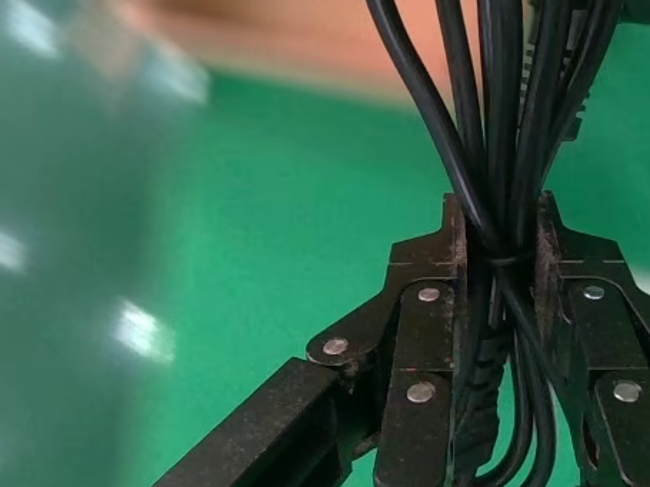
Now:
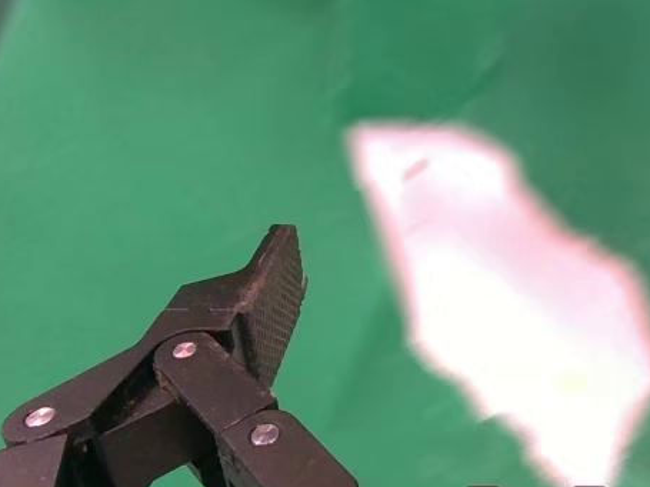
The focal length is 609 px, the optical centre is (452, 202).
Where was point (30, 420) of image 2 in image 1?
on the gripper
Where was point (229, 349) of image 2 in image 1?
on the gripper
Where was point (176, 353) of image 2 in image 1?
on the gripper
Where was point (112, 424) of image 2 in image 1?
on the gripper
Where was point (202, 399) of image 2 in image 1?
on the gripper
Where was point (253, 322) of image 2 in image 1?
on the gripper
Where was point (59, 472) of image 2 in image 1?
on the gripper
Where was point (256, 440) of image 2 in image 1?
on the gripper
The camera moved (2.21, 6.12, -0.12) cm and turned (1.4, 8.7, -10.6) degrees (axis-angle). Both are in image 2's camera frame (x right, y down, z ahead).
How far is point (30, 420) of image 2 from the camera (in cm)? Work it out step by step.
Match in image 1: it moves with the camera, so can't triangulate
Depth ≈ 9.2 cm
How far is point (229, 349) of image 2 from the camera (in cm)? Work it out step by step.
Match in image 1: it moves with the camera, so can't triangulate
Depth ≈ 11.5 cm
